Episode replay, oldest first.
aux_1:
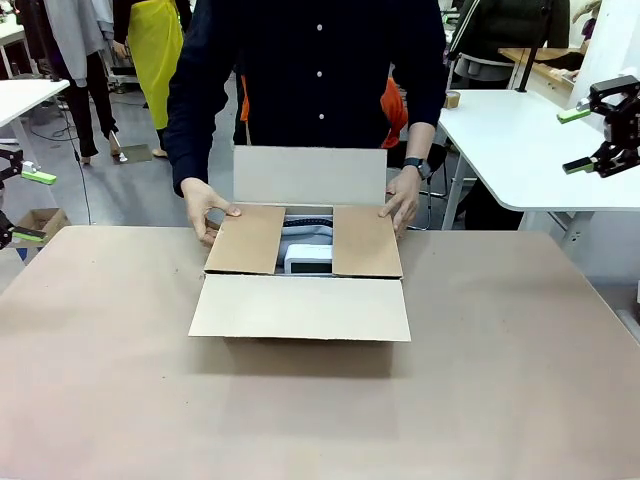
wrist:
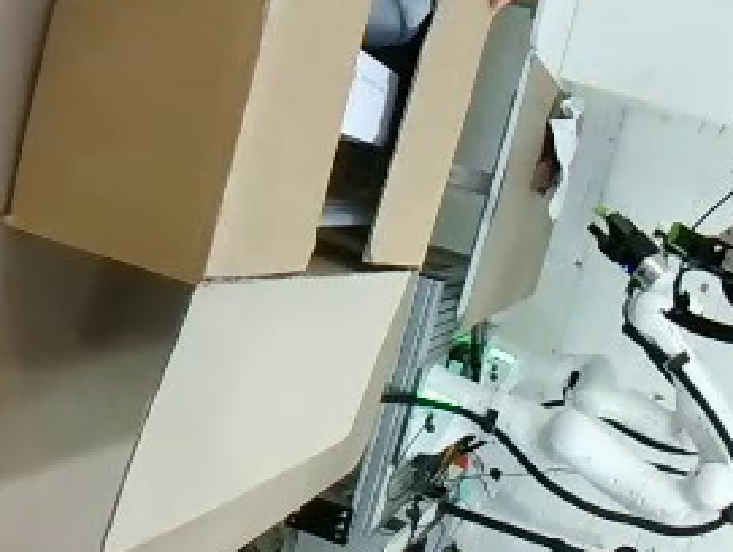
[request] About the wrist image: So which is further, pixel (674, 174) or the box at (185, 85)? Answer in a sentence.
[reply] I'd go with pixel (674, 174).
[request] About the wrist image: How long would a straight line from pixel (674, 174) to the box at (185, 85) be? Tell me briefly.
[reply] Close to 3.14 meters.
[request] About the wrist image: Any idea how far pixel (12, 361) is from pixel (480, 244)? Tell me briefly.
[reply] About 1.60 meters.
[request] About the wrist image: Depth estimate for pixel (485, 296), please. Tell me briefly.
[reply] Maybe 2.15 meters.
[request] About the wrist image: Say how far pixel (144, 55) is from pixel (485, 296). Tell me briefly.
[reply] ~1.81 meters
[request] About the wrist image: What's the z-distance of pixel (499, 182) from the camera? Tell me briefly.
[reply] Maybe 1.98 meters.
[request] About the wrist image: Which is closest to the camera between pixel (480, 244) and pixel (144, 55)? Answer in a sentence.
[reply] That's pixel (144, 55).
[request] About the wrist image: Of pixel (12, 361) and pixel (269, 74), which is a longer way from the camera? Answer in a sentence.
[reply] Pixel (12, 361) is more distant.
